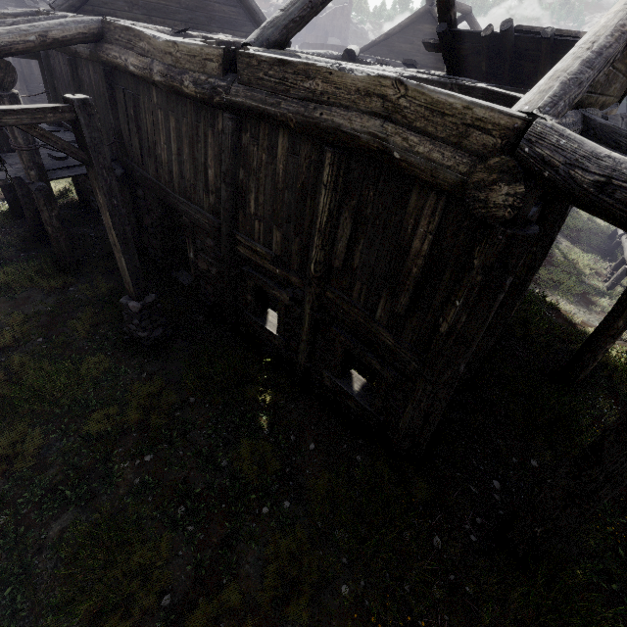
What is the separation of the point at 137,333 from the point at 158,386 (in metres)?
1.46

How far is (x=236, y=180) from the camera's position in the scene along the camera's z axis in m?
5.85

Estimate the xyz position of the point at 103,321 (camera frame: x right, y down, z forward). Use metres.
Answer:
(-5.15, 0.20, 7.68)

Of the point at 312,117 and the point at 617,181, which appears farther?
the point at 312,117

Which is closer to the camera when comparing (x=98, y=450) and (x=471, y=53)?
(x=98, y=450)

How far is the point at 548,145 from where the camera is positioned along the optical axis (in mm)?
2713

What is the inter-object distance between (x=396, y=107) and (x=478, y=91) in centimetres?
226

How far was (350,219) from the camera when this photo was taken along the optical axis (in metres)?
4.47

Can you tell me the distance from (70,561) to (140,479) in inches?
46.3

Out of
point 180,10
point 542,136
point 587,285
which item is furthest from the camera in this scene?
point 587,285

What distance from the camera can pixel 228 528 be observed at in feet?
15.5

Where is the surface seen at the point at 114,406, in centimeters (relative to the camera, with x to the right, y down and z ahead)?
(-376, 175, 592)

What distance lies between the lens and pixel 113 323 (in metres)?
7.80

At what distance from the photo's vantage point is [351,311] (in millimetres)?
5129

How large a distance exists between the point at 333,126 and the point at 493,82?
29.9ft

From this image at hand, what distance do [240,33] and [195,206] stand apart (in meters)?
11.4

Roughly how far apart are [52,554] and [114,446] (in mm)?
1556

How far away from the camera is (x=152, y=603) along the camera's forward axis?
151 inches

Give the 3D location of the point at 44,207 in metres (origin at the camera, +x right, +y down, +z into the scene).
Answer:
(-6.82, -2.70, 7.95)

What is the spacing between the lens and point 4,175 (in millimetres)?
7602

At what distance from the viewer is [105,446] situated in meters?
5.34

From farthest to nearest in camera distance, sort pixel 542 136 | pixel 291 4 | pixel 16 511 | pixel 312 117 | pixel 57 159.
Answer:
pixel 57 159
pixel 291 4
pixel 16 511
pixel 312 117
pixel 542 136

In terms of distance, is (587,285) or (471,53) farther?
(587,285)
